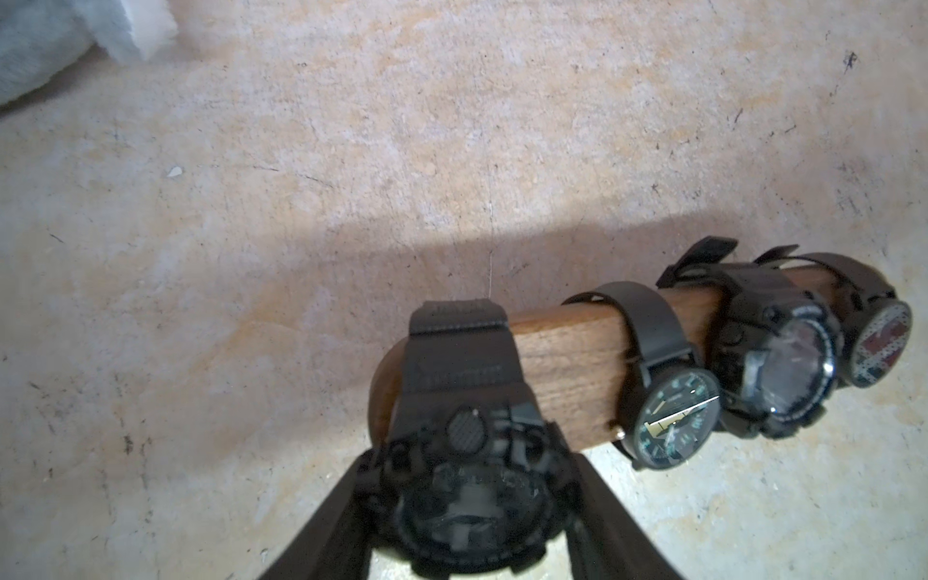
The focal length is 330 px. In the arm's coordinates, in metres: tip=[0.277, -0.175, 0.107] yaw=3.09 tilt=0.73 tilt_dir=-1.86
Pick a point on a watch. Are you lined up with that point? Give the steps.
Watch: at (468, 451)
Going straight down, the gripper lands at: (469, 471)
Offset right in the image ≈ -0.006 m
Offset up in the image ≈ 0.012 m
Image right, in the arm's axes = (cos(yaw), sin(yaw)) = (cos(3.09), sin(3.09)) = (-0.999, 0.052)
Image up, in the arm's axes = (-sin(yaw), cos(yaw)) = (-0.052, -0.999)
Move = offset right · image right + offset up · image up = -0.006 · (-0.999, 0.052) + 0.012 · (-0.052, -0.999) = (0.005, -0.012) m
Target = tip + move = (0.277, -0.175) + (0.005, -0.012) = (0.282, -0.187) m
Distance to move = √(0.005² + (-0.012)²) = 0.013 m
Lined up (within 0.02 m)? 0.013 < 0.02, so yes
